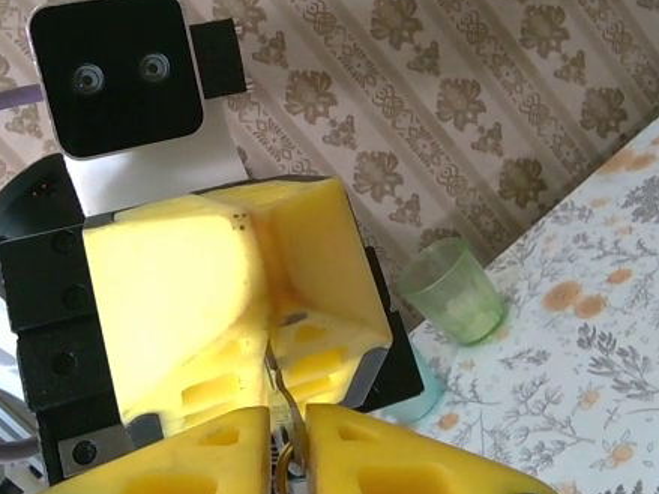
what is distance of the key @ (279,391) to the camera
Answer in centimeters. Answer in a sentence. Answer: The estimated depth of the key @ (279,391) from the camera is 9.9 cm.
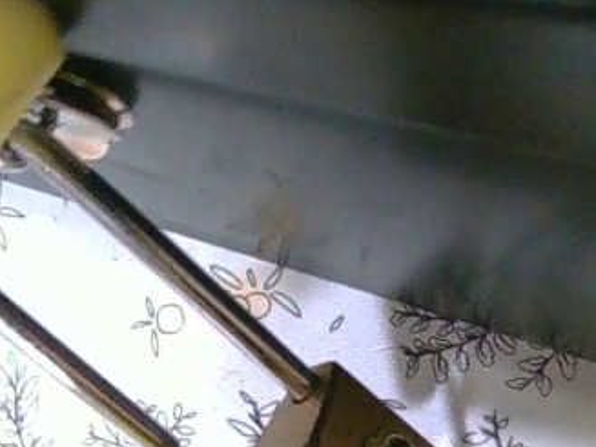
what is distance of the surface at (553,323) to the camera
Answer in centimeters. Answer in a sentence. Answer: The estimated depth of the surface at (553,323) from the camera is 9.6 cm.
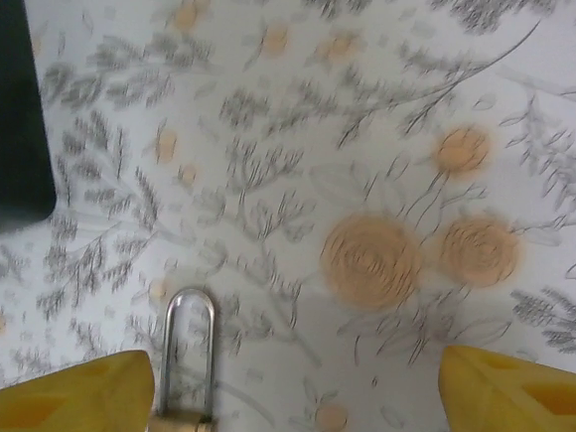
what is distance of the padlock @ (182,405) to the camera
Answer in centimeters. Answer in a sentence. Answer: The estimated depth of the padlock @ (182,405) from the camera is 17.2 cm.
